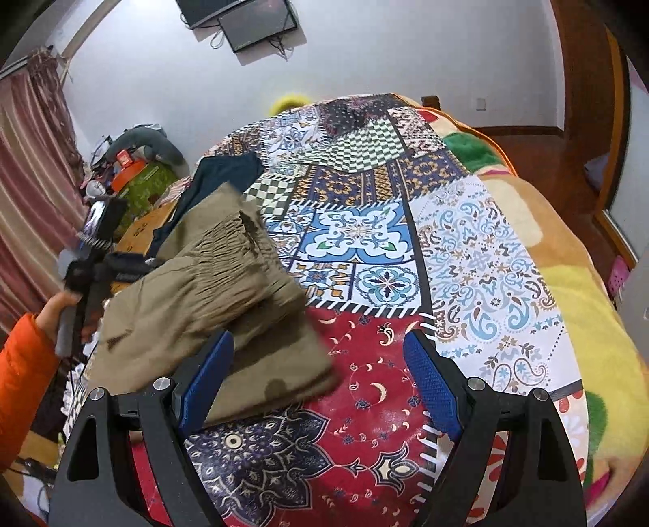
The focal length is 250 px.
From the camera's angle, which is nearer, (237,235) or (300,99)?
(237,235)

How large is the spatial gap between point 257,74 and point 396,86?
2.800ft

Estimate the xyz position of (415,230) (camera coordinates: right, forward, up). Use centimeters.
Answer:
(11.3, 27.3, 4.4)

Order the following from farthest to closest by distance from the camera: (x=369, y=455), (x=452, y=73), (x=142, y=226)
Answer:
(x=452, y=73), (x=142, y=226), (x=369, y=455)

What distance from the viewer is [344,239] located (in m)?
0.307

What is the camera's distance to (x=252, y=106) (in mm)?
1320

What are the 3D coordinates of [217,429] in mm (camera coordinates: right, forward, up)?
(-66, 131, -106)

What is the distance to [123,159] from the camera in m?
1.169

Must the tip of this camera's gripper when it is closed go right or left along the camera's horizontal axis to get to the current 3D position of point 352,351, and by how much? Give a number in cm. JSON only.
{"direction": "right", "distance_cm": 2.6}

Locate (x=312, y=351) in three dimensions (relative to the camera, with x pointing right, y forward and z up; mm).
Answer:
(-3, 164, -56)

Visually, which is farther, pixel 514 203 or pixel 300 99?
pixel 300 99

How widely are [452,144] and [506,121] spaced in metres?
1.709

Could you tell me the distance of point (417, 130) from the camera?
1.423 ft

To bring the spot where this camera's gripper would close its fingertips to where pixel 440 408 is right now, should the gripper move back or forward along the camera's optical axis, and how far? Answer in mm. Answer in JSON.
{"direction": "back", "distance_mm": 59}

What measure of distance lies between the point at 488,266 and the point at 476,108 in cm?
178.6

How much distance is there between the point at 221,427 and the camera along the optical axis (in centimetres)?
13.3

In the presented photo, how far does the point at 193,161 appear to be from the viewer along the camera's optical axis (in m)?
1.587

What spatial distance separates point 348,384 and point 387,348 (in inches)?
1.71

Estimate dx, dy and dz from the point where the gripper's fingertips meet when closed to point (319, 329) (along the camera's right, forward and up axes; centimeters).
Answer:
(0.0, 7.0, -1.3)

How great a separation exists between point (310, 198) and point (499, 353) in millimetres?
331

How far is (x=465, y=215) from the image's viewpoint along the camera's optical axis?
9.07 inches

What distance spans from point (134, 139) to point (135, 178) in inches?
11.84

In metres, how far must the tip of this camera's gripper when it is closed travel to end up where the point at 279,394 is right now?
0.053

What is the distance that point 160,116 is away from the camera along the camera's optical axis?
1.275 metres

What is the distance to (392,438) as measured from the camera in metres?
0.130

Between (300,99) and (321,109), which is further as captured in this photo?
(300,99)

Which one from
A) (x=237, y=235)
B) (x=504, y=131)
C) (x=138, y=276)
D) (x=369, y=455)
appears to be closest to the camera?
(x=369, y=455)
